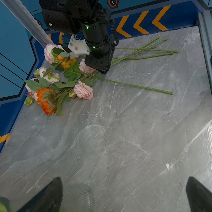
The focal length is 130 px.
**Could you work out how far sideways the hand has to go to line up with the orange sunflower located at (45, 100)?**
25.8 cm left.

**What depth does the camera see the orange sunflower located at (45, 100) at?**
42.7 cm.

